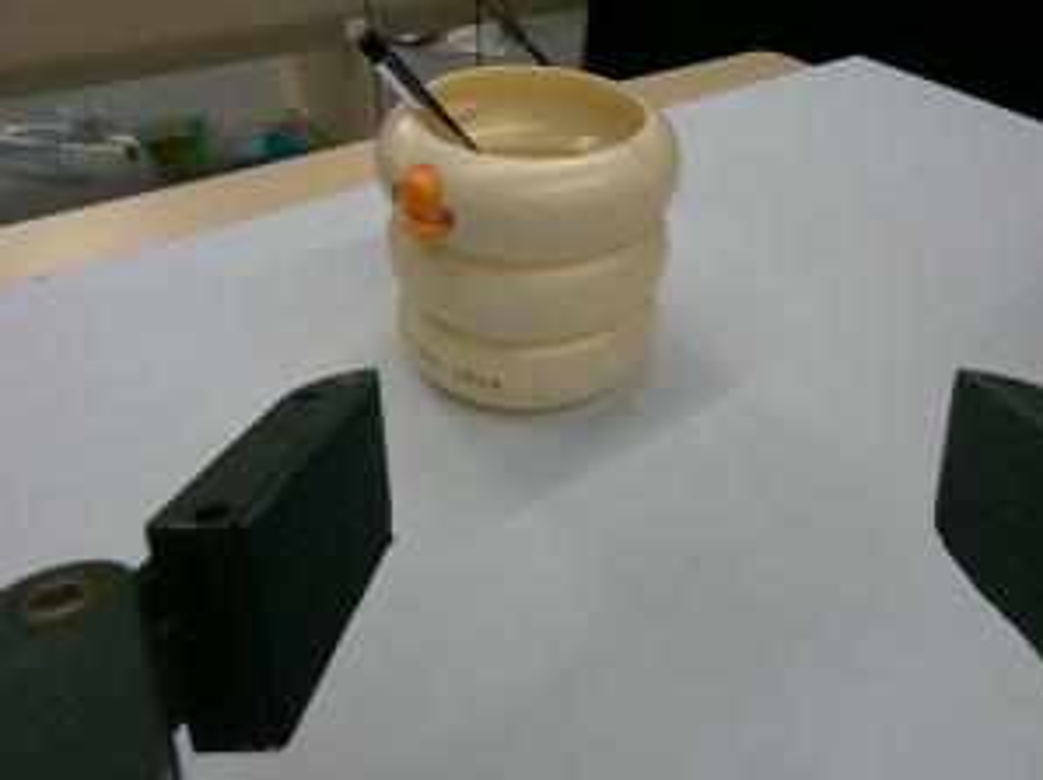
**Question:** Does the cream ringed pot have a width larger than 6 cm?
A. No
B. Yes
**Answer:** B

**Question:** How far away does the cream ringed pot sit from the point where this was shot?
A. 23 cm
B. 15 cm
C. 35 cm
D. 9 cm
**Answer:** A

